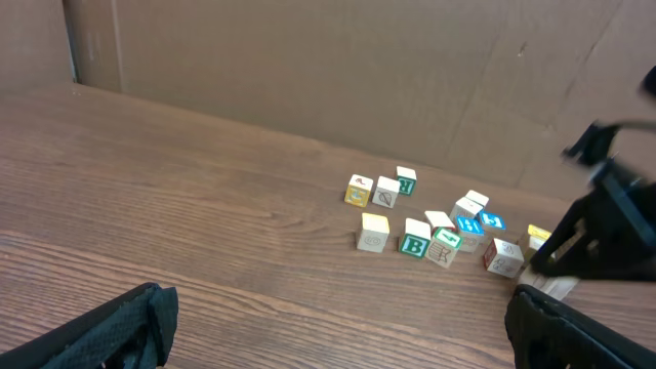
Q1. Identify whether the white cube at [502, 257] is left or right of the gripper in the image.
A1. Right

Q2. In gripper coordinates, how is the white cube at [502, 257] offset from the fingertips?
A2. 19.9 cm right, 17.0 cm down and 23.5 cm forward

